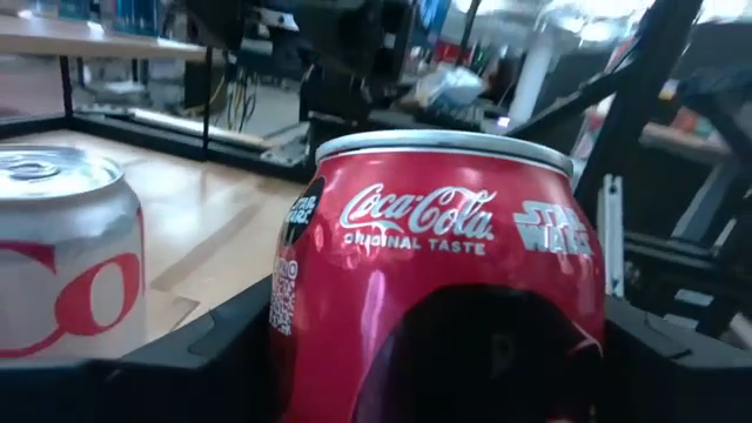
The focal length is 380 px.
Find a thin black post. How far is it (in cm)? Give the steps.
Pixel: (653, 51)
Edge pixels: (614, 98), (652, 113)
Span in pixels = sqrt((652 - 614)**2 + (113 - 98)**2) = 41 px
Real span ~ 4.4 cm
Distance = focal length * real span / span in pixels = 380 * 4.4 / 41 = 40.8 cm
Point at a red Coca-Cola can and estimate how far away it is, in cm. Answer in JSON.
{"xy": [437, 315], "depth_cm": 5.8}
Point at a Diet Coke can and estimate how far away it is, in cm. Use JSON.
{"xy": [72, 222], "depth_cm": 12.3}
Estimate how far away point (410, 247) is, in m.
0.06
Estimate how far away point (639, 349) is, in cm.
6.5
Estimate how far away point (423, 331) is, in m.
0.06
